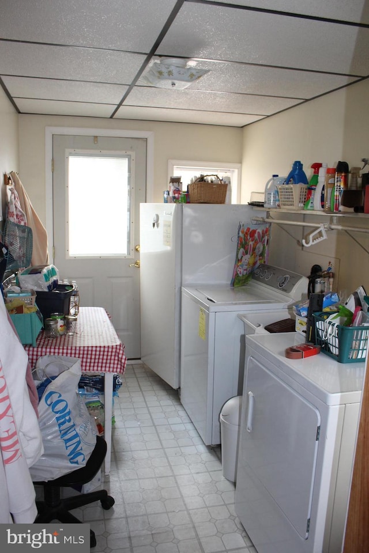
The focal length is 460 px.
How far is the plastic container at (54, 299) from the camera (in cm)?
259.8
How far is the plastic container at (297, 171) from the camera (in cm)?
271.9
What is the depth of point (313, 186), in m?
2.58
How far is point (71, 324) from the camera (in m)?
2.68
